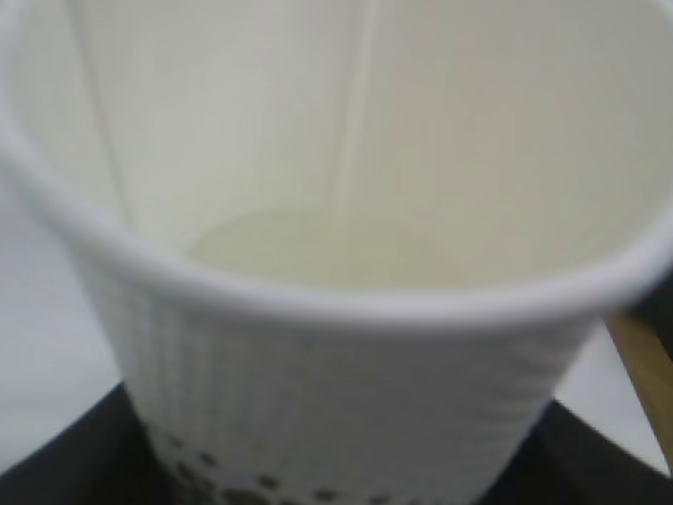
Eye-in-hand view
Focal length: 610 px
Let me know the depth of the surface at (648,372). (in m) That's 0.264 m.
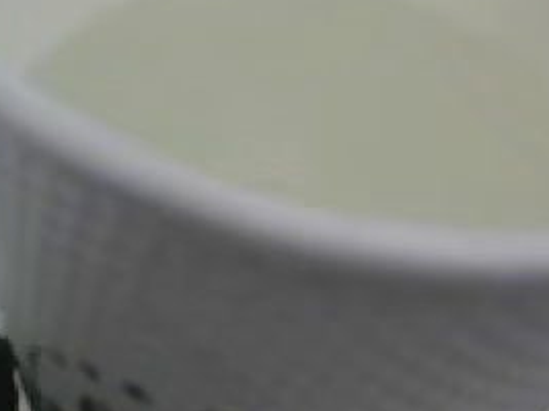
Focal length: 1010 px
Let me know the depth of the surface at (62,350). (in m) That's 0.090 m.
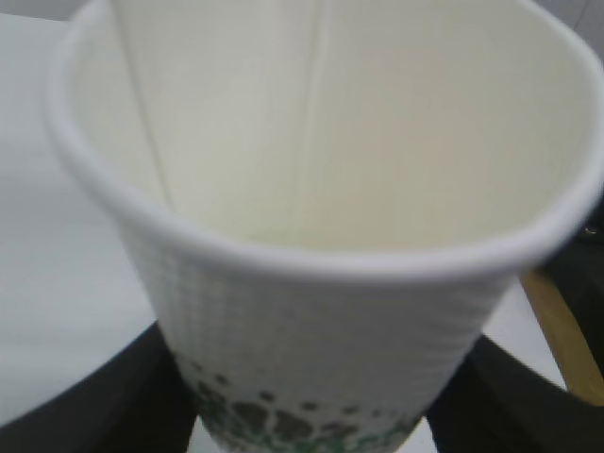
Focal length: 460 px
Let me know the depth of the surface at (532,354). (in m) That's 0.251 m.
